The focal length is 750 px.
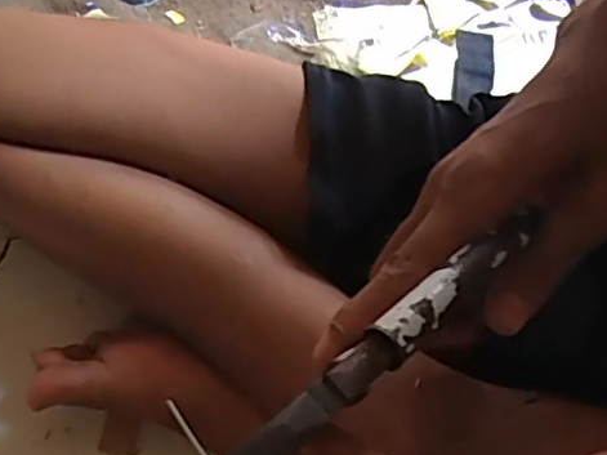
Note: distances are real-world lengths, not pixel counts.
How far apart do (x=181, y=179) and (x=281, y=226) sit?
65 millimetres

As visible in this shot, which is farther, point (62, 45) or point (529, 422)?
point (62, 45)

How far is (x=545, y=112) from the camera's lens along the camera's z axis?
11.77 inches

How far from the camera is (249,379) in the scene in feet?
1.332

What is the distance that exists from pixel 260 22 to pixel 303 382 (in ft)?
1.495

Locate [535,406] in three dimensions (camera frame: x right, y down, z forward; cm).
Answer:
(10.4, 8.0, 36.5)

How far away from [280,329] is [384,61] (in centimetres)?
39.6

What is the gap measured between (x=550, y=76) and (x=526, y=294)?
0.089m

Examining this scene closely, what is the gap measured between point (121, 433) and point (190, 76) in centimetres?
21.8

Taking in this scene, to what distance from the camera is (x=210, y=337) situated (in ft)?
1.349

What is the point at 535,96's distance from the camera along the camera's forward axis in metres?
0.309

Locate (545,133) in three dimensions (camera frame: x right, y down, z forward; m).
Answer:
(0.091, -0.037, 0.294)

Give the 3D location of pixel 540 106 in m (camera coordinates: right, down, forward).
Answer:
(0.092, -0.049, 0.302)

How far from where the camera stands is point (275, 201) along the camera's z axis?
1.412 feet

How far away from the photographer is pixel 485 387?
1.229 ft

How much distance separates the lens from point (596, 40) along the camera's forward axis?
31.2 centimetres

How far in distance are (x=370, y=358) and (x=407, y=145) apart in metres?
0.215

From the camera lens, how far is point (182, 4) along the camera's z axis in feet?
2.485

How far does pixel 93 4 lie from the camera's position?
732 mm
